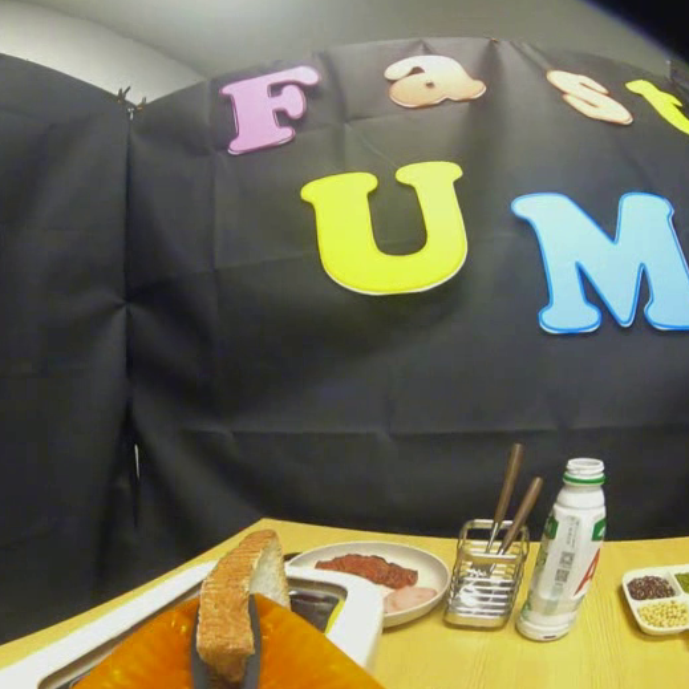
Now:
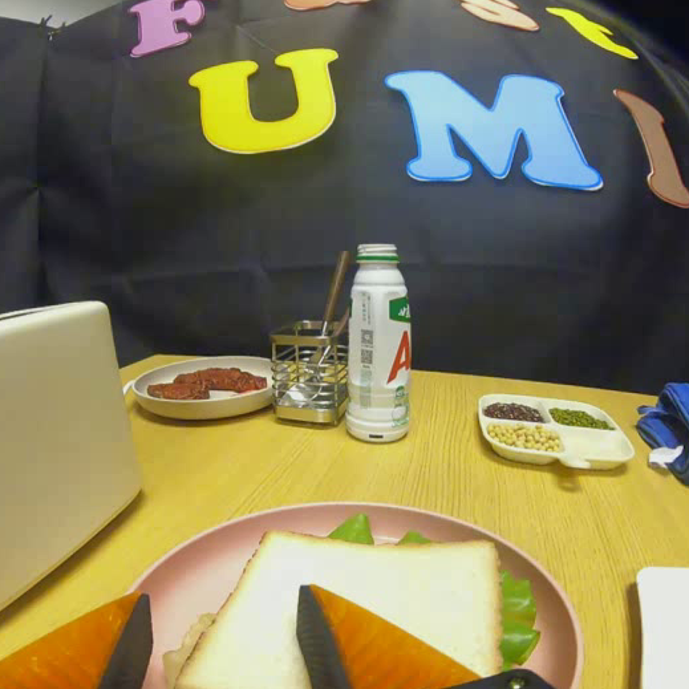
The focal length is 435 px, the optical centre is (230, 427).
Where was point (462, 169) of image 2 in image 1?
[592, 317]
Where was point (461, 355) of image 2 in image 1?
hidden
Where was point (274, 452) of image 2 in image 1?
[459, 664]
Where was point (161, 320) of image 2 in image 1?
[266, 478]
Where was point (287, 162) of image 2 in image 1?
[415, 306]
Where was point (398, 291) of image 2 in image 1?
[601, 513]
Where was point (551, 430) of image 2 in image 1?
[683, 602]
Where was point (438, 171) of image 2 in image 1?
[569, 322]
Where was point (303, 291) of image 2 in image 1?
[432, 460]
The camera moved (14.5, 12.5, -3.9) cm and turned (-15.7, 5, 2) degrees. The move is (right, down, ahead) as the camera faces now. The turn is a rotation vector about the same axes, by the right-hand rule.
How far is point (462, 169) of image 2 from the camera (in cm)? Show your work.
Same point in image 1: (592, 317)
Lens distortion: too large to triangulate
Depth by eye ≈ 49.9 cm
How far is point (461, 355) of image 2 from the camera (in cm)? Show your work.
Same point in image 1: hidden, so can't triangulate
Depth by eye ≈ 61.7 cm
